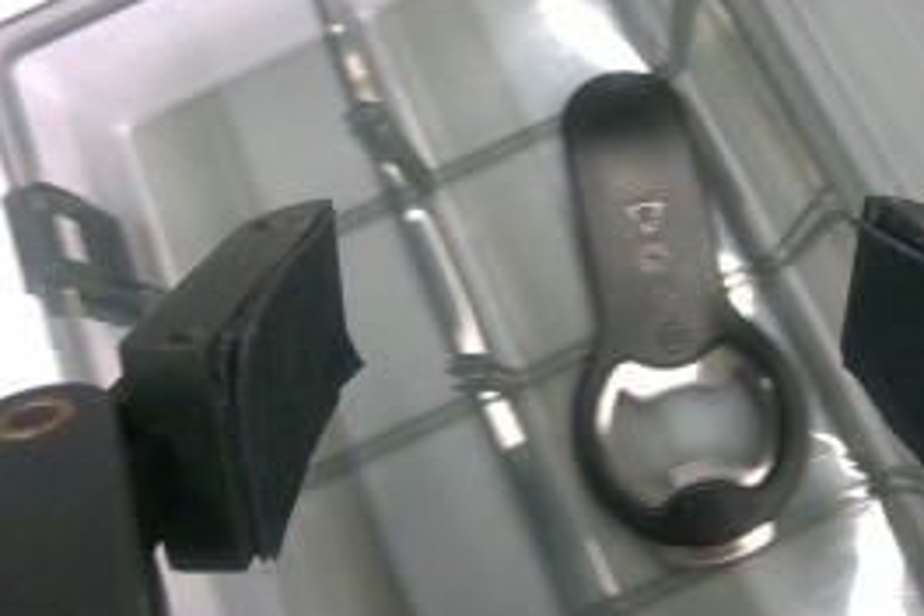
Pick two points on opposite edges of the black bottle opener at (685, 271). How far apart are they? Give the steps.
Real size ≈ 9.1 cm
Opposite edges: (680, 104), (695, 548)
Apparent size = sqrt((695 - 680)^2 + (548 - 104)^2) = 444 px
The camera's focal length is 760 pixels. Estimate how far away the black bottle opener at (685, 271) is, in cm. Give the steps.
Distance = focal length * real size / apparent size = 760 * 9.1 / 444 = 15.6 cm
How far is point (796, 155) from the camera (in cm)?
16.4
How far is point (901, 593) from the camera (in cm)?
14.4
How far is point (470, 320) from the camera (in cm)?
16.6
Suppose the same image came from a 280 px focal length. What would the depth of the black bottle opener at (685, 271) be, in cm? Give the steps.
Distance = focal length * real size / apparent size = 280 * 9.1 / 444 = 5.7 cm
